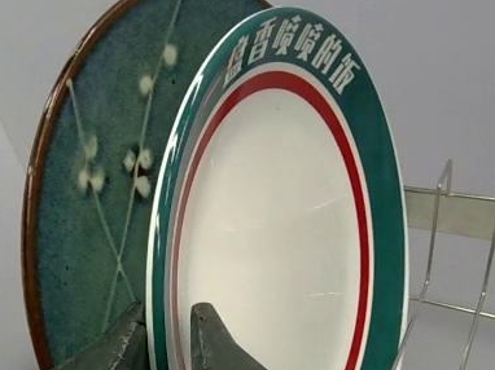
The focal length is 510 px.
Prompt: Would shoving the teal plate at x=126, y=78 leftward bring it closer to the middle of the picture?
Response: No

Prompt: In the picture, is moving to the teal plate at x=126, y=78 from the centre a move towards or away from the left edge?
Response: Towards

